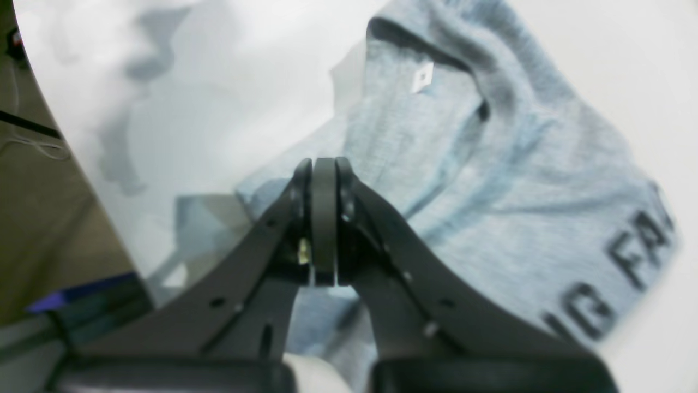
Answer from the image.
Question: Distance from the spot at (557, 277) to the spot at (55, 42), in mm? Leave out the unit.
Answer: 357

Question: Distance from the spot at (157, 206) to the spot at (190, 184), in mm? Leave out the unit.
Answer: 24

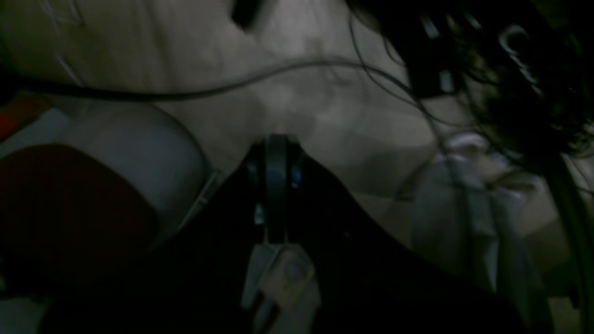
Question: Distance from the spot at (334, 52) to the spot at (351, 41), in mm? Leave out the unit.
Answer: 16

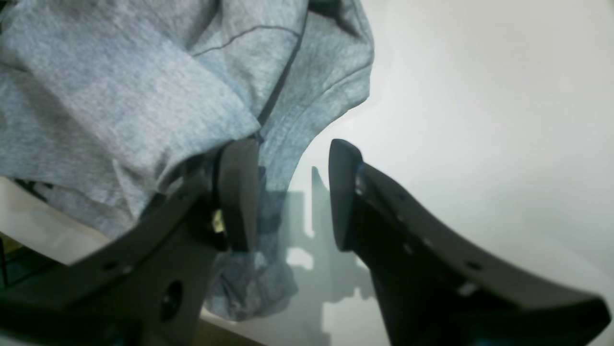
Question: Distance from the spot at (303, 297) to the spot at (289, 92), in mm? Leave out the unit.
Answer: 152

